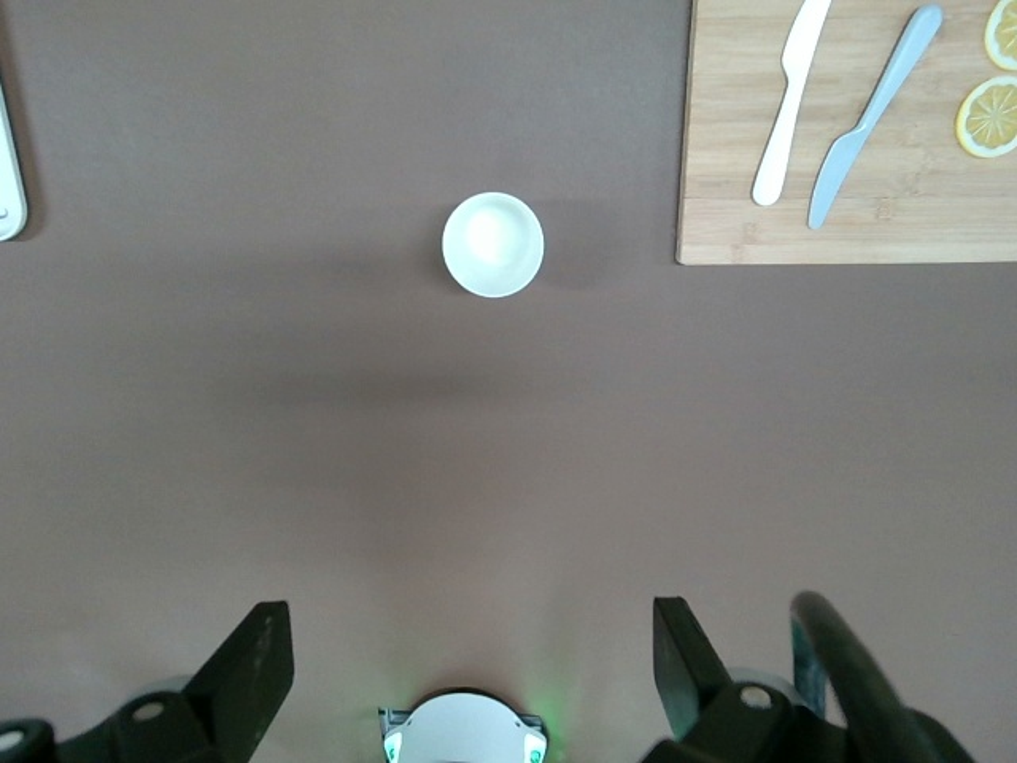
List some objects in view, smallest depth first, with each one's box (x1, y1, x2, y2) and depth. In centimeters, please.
1. light blue knife: [809, 5, 942, 229], 46.1 cm
2. white knife: [752, 0, 831, 205], 46.8 cm
3. small white bowl: [442, 192, 543, 297], 47.3 cm
4. wooden cutting board: [677, 0, 1017, 264], 50.6 cm

